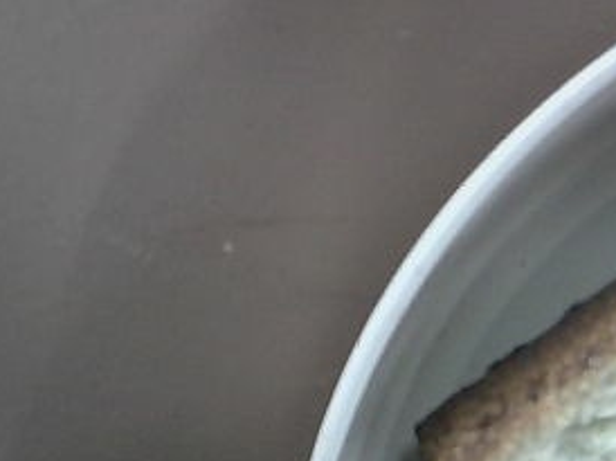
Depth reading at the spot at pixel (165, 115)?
~6.0 inches
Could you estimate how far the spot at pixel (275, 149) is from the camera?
~6.1 inches
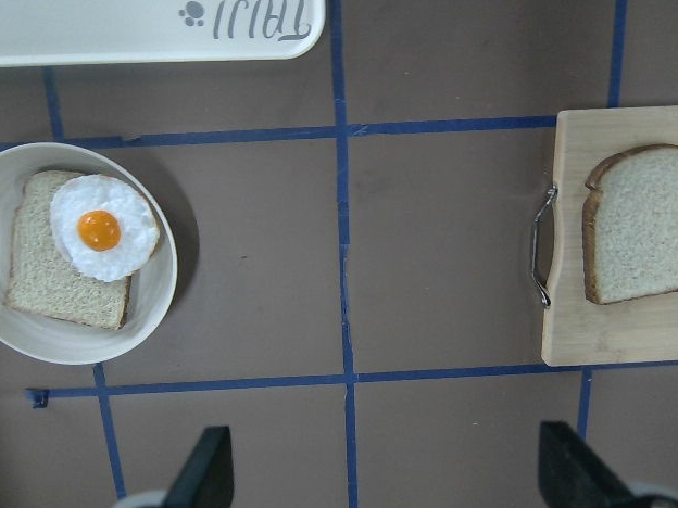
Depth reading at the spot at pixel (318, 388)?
~19.6 inches
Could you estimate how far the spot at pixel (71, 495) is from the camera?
~20.8 inches
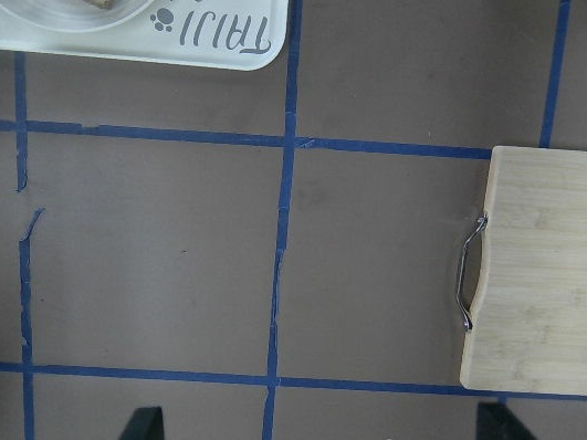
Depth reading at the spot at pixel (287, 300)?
~19.5 inches
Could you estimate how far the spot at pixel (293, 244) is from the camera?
~19.2 inches
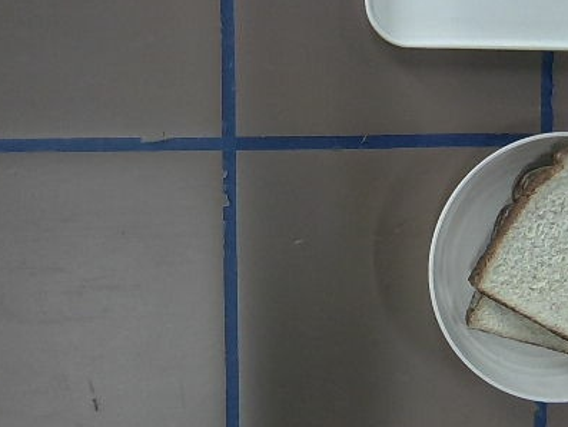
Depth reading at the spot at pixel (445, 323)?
~18.8 inches
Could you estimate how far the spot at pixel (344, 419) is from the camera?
~19.8 inches
